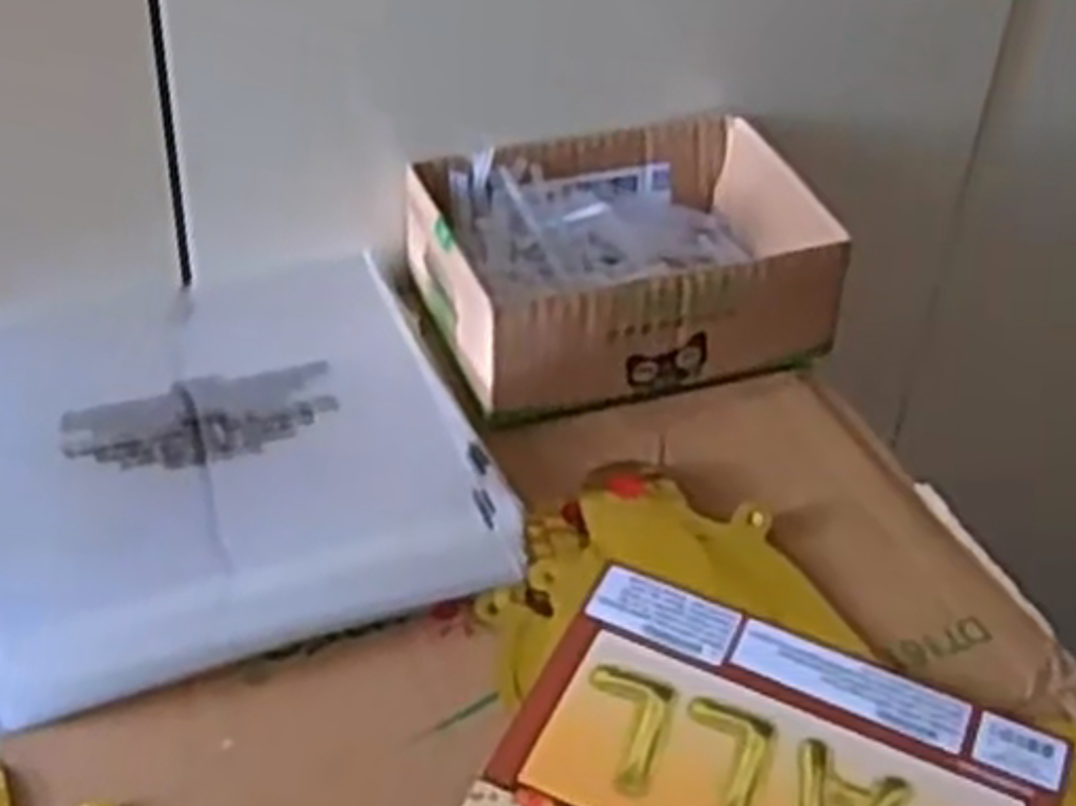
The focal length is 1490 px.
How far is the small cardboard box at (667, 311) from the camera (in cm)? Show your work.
Opposite edges: (420, 302), (845, 227)
True size ≈ 21.2 cm
Apparent size = sqrt((845 - 420)^2 + (302 - 227)^2) = 432 px
Distance from the camera = focal length * true size / apparent size = 1490 * 21.2 / 432 = 73.1 cm
